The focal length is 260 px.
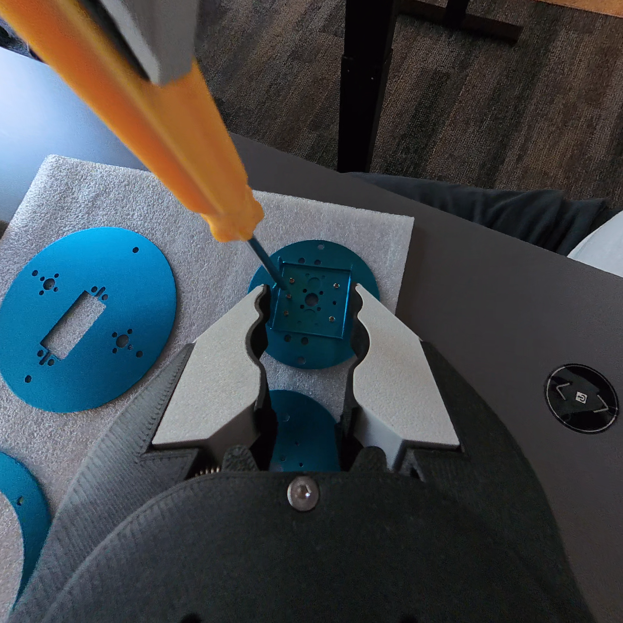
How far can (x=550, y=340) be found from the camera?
14.7 centimetres

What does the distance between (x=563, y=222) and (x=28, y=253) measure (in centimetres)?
50.3

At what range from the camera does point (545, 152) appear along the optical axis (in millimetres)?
963

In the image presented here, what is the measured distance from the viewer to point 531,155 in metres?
0.964

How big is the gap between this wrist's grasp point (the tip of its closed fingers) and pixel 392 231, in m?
0.065

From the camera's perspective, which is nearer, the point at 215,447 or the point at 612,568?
the point at 215,447

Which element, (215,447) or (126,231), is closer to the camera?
(215,447)

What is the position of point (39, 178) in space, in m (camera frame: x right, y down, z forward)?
(-0.205, -0.100, 0.197)

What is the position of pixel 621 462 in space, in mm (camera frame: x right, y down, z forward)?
(155, 75, 130)

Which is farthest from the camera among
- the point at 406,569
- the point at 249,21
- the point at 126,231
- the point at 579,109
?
the point at 249,21

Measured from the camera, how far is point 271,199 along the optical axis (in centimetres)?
17.8

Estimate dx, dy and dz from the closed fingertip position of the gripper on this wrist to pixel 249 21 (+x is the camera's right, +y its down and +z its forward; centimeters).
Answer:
(-29.2, -135.1, 107.7)

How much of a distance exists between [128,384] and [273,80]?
56.41 inches

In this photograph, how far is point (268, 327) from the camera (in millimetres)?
155

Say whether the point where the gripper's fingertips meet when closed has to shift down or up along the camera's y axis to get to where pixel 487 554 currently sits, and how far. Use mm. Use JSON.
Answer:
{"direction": "down", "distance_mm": 54}

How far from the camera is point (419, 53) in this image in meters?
1.113

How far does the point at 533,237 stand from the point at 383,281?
0.257 m

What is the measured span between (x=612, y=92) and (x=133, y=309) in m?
1.729

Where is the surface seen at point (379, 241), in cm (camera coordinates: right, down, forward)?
(4.3, -4.4, 16.5)

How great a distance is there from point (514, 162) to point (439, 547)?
1311 mm

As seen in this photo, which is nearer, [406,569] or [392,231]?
[406,569]

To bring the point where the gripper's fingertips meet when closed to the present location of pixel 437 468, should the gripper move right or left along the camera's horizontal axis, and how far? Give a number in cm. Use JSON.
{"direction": "right", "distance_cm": 2.8}

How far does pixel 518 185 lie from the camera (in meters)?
0.940

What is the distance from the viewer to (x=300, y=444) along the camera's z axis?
13.8 centimetres

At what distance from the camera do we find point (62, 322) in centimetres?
16.8

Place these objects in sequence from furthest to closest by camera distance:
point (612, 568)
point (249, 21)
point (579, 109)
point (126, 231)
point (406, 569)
point (249, 21), point (579, 109), point (126, 231), point (612, 568), point (406, 569)

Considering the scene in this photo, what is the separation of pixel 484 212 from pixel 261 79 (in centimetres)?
128.8
